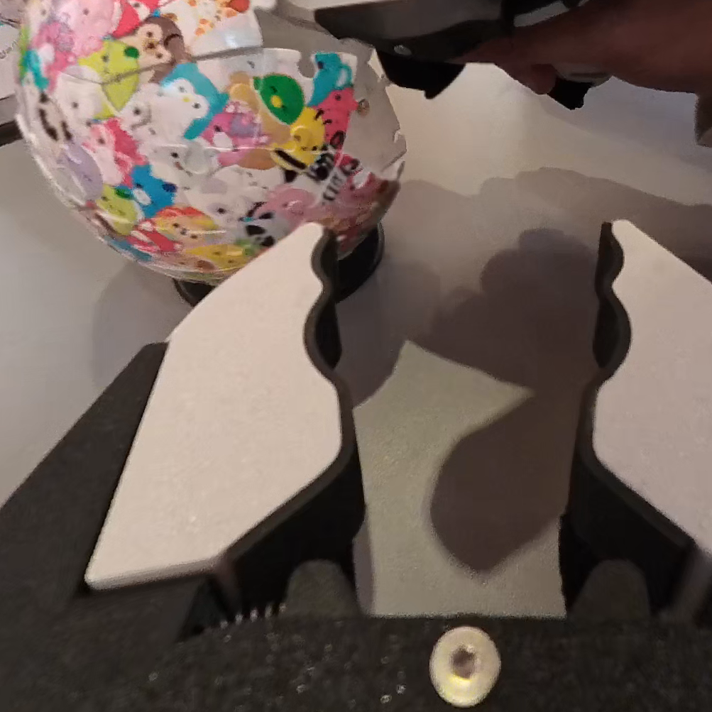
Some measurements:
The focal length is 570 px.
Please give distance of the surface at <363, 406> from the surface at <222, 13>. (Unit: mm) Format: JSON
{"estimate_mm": 130}
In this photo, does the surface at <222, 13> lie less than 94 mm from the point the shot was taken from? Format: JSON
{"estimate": false}
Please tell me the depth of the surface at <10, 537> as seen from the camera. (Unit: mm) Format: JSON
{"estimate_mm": 76}
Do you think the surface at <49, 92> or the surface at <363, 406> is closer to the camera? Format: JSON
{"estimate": "surface at <49, 92>"}
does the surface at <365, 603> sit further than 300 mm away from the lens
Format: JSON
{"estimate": false}
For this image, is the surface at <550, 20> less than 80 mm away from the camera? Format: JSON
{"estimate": false}
